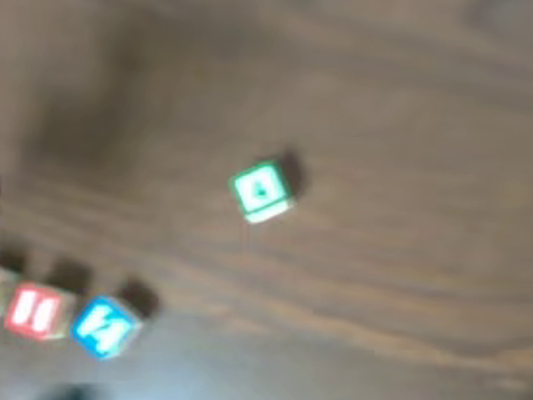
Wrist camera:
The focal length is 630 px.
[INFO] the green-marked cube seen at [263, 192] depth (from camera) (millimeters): 416
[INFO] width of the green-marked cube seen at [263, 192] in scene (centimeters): 3
